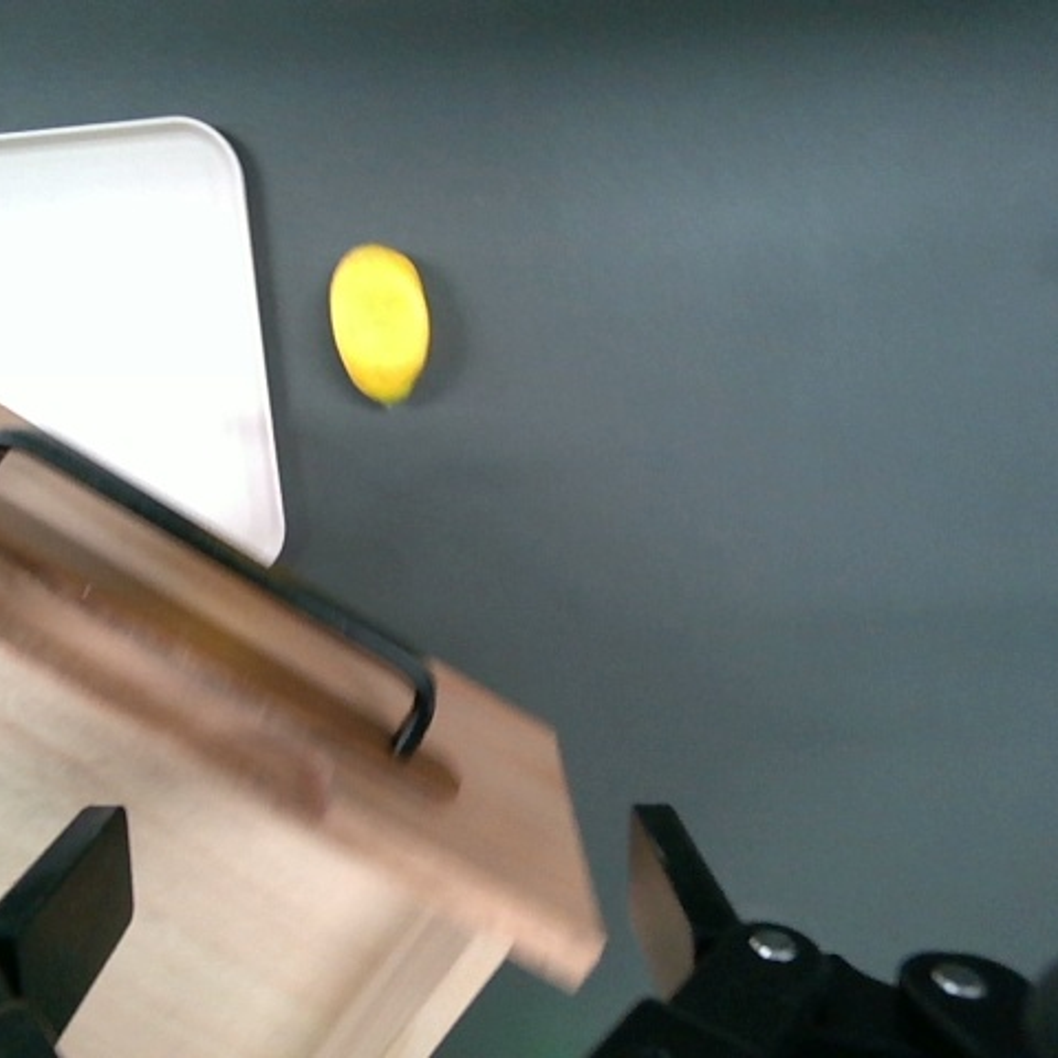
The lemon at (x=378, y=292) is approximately 5 cm in width.
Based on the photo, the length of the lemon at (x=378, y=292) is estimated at 9 cm.
